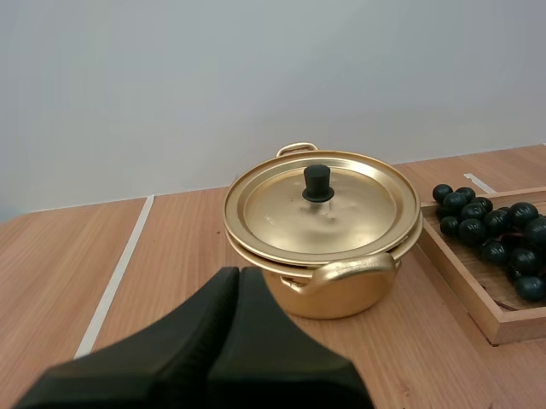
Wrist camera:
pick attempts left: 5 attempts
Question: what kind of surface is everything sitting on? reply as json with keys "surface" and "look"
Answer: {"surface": "table", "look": "wood grain"}

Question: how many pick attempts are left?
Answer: there are 5 attempts left.

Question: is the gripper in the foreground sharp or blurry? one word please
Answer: blurry

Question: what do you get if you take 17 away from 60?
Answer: 60 minus 17 is 43.

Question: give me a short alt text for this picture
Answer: lidded gold pot beside dark round fruit

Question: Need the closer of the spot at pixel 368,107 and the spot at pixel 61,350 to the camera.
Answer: the spot at pixel 61,350

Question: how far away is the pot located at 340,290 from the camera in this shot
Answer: roughly 23.7 centimetres

